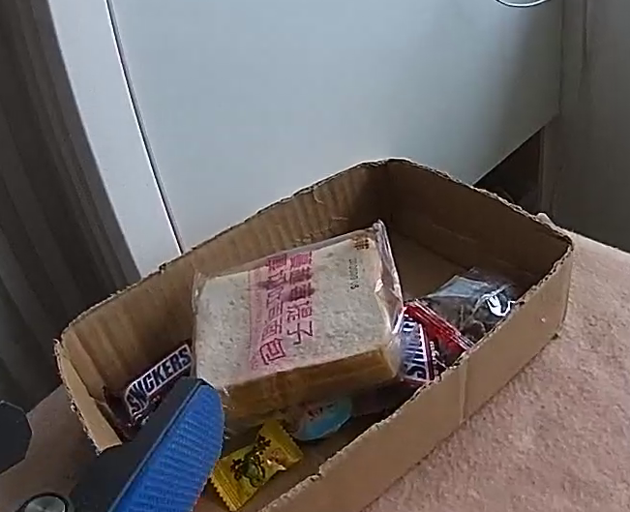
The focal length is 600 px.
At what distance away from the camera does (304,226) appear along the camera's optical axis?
1.313 feet

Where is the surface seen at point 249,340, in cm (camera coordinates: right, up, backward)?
(-3.4, -4.2, -29.8)

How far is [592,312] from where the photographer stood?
1.124 ft

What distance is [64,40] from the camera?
0.305m

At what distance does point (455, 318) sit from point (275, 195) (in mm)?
222

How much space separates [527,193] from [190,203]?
2.129 feet

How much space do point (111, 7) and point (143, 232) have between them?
0.490 ft

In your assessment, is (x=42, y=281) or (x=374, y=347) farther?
(x=42, y=281)

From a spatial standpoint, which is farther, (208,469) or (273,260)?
(273,260)

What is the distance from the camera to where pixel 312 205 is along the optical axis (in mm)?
398

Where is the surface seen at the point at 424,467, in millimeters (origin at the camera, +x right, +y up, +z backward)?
(52, -108, -286)

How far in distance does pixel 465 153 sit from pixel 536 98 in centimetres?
17.7

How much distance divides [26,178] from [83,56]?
177 millimetres

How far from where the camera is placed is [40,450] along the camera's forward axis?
13.31 inches

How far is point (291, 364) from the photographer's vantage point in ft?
0.917

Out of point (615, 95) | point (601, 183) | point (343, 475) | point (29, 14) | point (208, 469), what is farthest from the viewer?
point (601, 183)

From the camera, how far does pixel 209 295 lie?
1.091 feet

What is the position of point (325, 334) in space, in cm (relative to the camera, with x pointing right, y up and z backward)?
(0.5, -3.7, -28.0)

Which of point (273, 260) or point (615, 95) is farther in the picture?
point (615, 95)

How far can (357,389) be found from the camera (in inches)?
11.29

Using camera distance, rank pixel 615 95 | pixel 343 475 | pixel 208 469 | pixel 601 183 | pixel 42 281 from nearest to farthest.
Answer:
pixel 208 469 → pixel 343 475 → pixel 42 281 → pixel 615 95 → pixel 601 183

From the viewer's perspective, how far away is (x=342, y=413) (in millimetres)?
294

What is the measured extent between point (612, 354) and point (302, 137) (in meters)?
0.296
